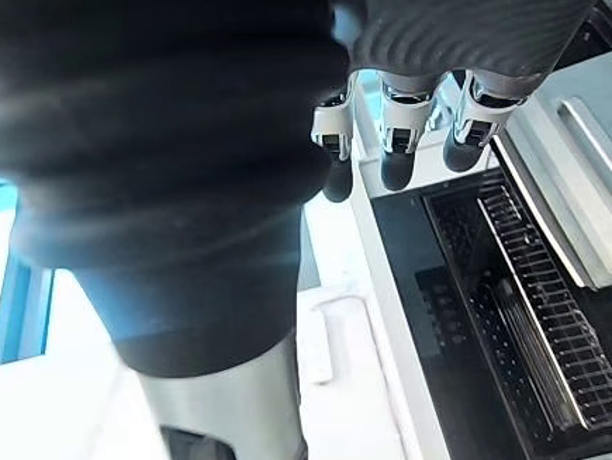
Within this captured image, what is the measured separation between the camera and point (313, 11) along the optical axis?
3.24 inches

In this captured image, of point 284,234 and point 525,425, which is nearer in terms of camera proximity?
point 284,234

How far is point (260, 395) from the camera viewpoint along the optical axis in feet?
0.215

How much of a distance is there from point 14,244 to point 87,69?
0.033m

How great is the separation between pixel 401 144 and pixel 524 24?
13.1cm

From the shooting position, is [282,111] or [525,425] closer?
[282,111]

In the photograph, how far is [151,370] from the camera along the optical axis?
0.067 meters

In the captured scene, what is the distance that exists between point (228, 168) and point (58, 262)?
31 mm

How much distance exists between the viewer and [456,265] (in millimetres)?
839

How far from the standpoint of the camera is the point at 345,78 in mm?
83

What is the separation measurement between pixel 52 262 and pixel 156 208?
21 millimetres

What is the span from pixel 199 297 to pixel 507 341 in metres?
0.788

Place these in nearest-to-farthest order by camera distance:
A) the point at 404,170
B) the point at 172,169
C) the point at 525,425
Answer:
the point at 172,169
the point at 404,170
the point at 525,425

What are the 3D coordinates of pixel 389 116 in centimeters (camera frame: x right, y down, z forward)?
(3.6, -4.8, 18.8)

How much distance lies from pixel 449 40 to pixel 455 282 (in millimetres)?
798

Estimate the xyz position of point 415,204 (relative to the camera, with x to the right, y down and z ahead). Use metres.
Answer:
(0.244, -0.055, 0.944)

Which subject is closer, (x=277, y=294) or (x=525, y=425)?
(x=277, y=294)

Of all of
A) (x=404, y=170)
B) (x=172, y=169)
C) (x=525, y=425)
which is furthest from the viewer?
(x=525, y=425)

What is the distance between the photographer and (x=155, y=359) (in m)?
0.066

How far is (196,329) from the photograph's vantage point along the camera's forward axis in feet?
0.217

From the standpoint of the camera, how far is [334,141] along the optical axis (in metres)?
0.196

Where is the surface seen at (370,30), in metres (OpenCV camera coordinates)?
(0.013, -0.040, 0.090)

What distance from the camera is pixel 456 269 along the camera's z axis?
2.730ft
